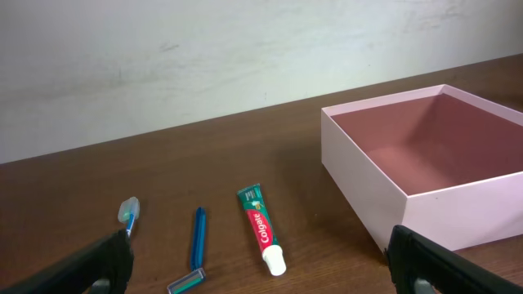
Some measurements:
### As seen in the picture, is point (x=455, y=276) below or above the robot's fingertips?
Below.

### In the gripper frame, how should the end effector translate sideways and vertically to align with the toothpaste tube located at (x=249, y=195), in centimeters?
1.7cm to the left; 14.3cm down.

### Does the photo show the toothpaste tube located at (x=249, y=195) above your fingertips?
Yes.

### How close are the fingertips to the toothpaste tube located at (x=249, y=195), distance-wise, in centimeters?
26.5cm.

